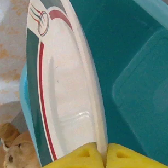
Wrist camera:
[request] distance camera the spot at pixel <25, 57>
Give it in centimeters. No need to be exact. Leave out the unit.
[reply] 53
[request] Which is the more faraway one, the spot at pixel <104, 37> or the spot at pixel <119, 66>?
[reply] spot at pixel <119, 66>
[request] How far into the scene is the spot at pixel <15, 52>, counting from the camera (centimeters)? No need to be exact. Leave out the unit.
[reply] 51
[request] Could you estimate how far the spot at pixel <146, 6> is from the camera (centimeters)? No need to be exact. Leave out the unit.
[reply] 17
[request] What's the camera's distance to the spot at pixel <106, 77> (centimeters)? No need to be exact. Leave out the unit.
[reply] 40
